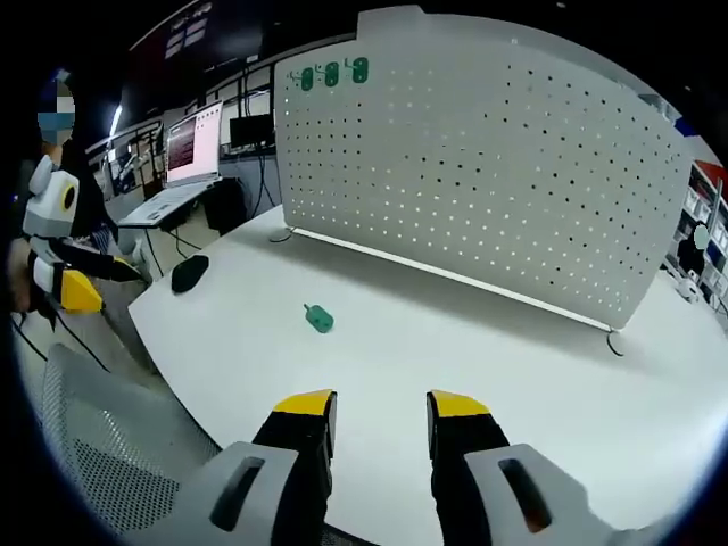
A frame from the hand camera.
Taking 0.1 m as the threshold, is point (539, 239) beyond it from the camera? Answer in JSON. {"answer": true}
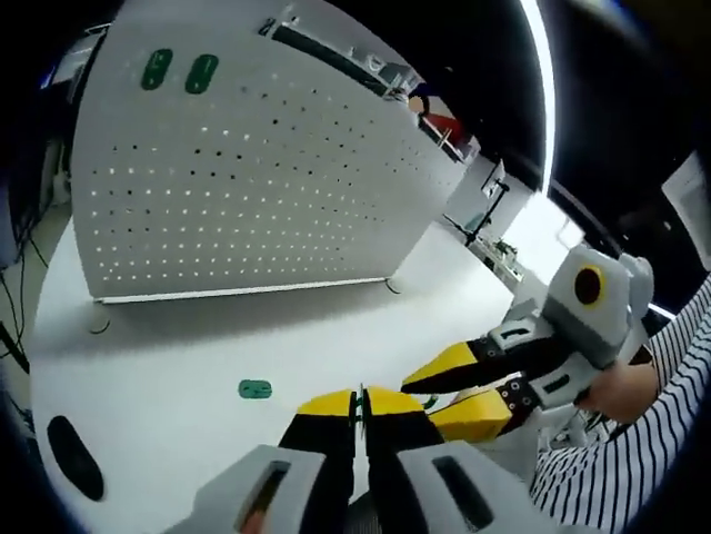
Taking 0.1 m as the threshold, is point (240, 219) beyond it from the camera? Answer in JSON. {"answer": true}
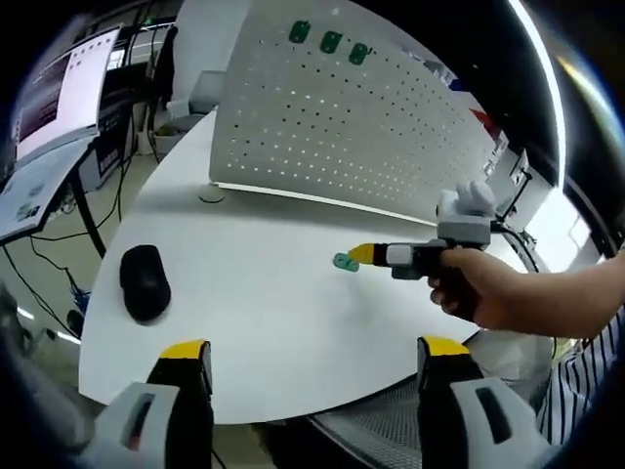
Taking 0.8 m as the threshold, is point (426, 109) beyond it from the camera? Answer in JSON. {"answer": false}
